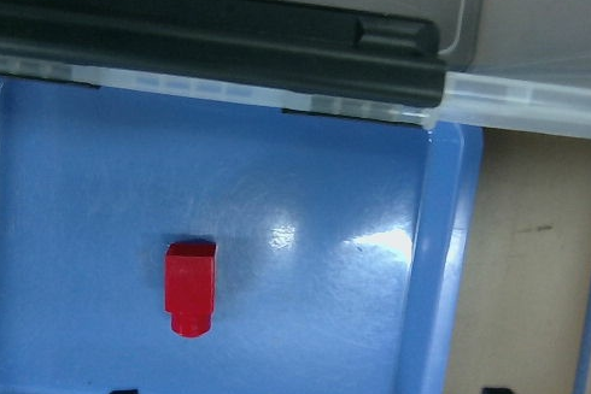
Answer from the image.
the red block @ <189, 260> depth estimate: 350 millimeters
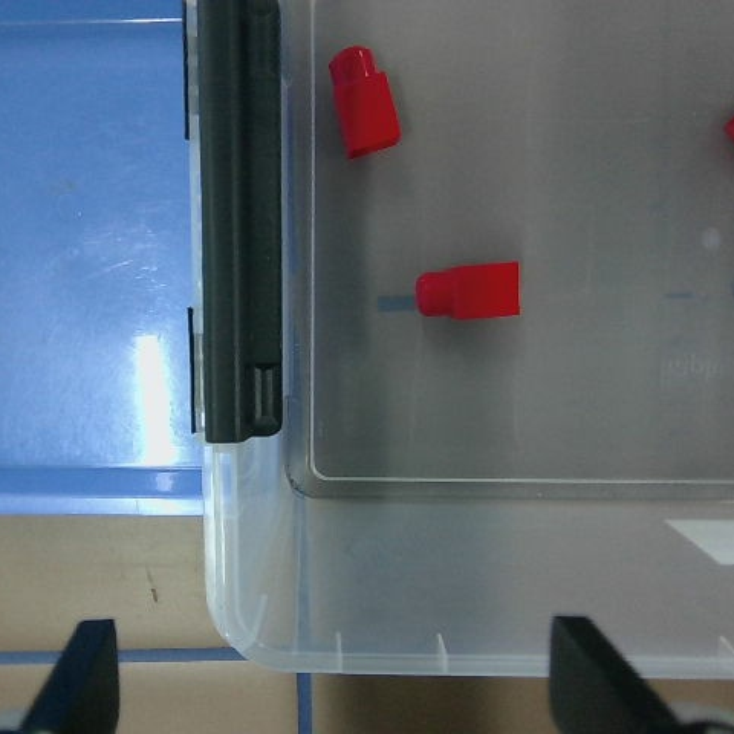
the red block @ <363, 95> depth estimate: 403 millimeters
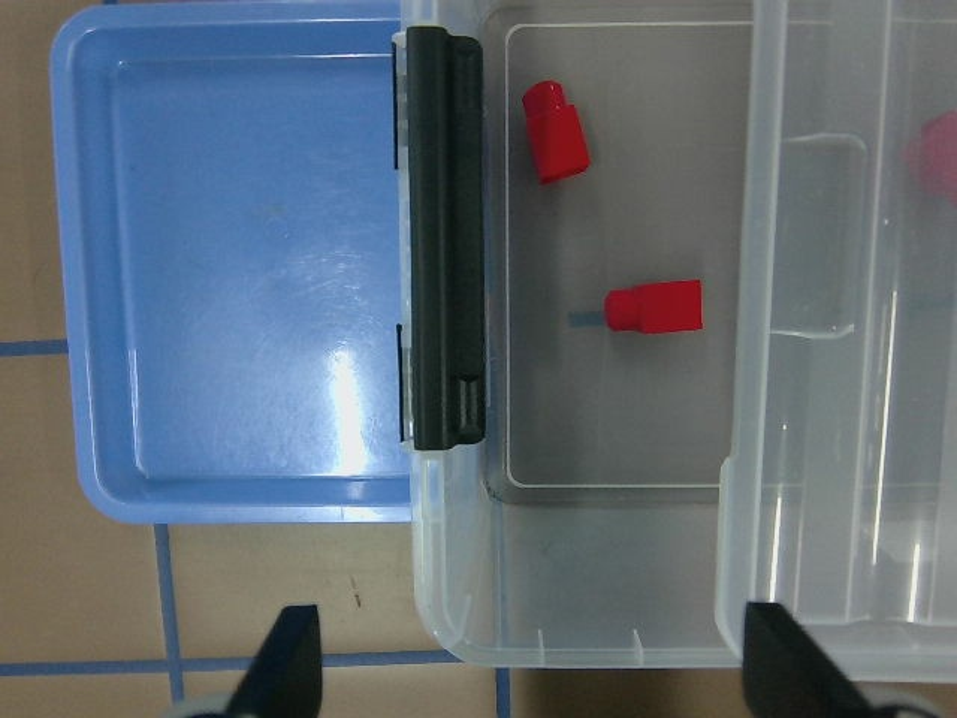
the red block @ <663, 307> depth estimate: 430 millimeters
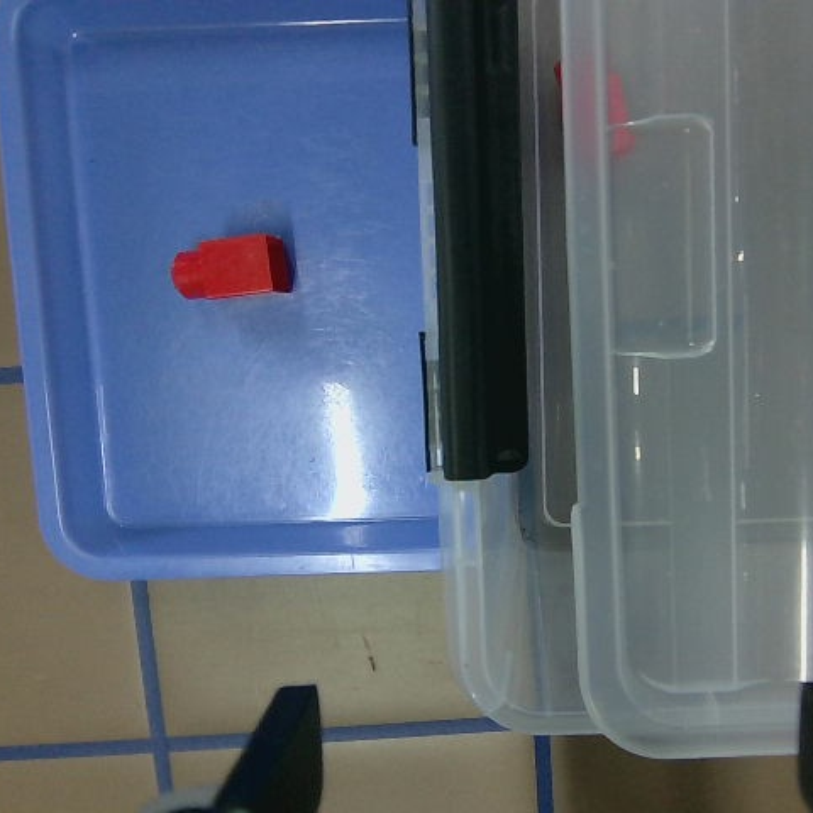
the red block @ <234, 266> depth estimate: 423 millimeters
